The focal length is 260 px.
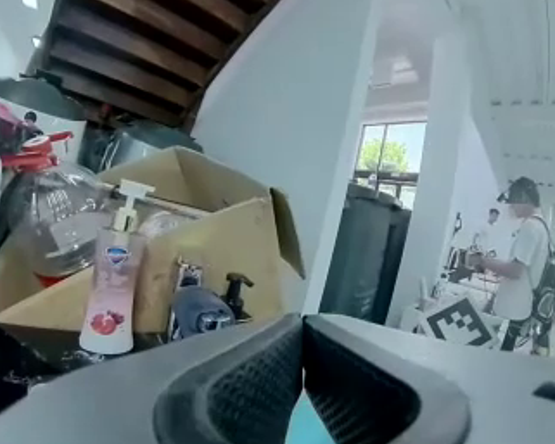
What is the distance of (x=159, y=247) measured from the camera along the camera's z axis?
16.17 inches

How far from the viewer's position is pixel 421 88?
2.34 m

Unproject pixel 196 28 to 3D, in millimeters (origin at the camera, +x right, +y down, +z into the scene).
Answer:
(-586, -1318, 1480)

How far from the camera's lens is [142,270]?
404mm

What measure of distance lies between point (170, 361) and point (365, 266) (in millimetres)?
1354

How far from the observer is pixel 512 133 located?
8.586 ft

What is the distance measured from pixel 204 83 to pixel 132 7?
76.7 centimetres

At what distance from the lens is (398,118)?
9.037 feet

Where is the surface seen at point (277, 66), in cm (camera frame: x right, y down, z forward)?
(-1.0, -95.3, 143.0)

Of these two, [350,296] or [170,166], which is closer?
[170,166]

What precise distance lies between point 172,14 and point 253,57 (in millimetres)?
648

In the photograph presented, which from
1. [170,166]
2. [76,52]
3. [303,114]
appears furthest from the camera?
[76,52]

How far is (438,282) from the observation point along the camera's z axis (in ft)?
4.16

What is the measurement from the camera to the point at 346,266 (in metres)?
1.22

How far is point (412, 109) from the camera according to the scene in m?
2.62

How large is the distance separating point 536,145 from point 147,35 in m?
4.80

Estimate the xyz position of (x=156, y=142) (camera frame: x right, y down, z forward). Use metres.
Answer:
(-0.623, -0.394, 1.233)

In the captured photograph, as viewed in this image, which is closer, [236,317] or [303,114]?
[236,317]

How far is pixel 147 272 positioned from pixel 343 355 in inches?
15.87

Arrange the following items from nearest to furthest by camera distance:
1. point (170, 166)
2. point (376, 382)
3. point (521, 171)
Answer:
point (376, 382)
point (170, 166)
point (521, 171)

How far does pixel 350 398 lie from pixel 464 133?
1.82 meters

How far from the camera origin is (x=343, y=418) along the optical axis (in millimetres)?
85
